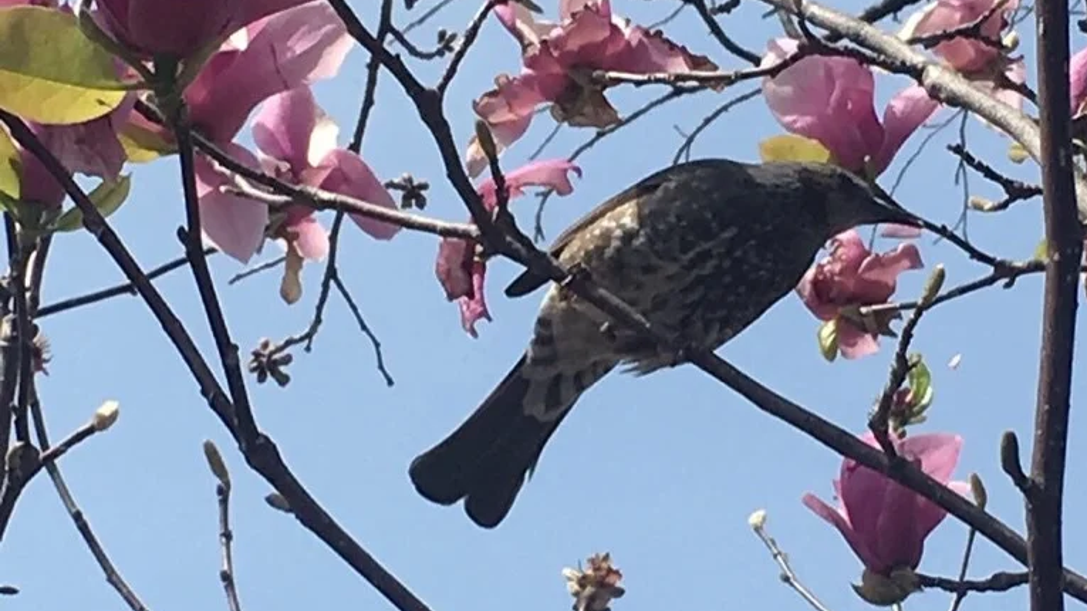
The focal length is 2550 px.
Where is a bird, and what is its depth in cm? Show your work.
Location: (661, 274)
Endpoints: (414, 483), (827, 164)
Size in the image = √((827 - 414)² + (483 - 164)²) = 522 px
Real size ≈ 25.8 cm
Depth = focal length × real size / size in the image = 2550 × 25.8 / 522 = 126.0 cm
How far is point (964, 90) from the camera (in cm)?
92.2
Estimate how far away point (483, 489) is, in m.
1.25
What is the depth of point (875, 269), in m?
0.97
